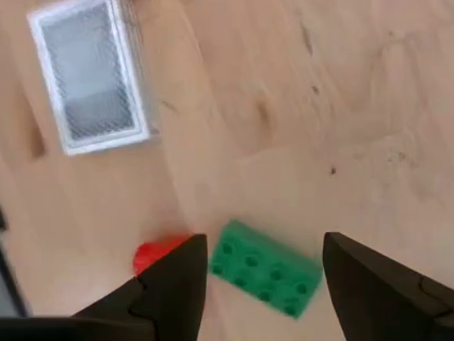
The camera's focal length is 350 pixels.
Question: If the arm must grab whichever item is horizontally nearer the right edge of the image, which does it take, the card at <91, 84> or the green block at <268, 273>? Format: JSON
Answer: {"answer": "the green block"}

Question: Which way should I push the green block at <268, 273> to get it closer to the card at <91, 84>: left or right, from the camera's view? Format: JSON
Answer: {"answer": "left"}

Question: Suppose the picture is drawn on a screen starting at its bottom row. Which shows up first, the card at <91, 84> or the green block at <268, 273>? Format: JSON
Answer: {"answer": "the green block"}

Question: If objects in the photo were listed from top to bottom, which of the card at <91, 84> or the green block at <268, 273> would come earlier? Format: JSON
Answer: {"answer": "the card"}

